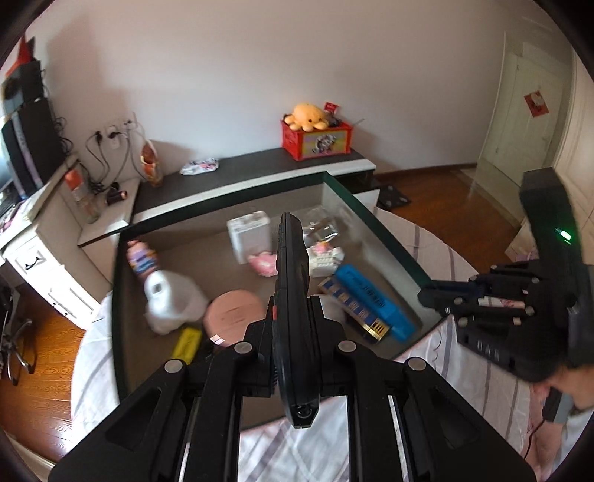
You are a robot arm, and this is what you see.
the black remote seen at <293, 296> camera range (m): 0.090
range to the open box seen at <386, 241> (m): 0.224
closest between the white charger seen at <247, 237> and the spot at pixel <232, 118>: white charger seen at <247, 237>
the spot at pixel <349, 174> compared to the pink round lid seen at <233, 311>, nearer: pink round lid seen at <233, 311>
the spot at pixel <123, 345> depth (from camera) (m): 0.145
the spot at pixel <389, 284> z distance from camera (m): 0.238
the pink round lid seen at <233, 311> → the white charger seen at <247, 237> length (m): 0.090
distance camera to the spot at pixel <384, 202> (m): 1.501
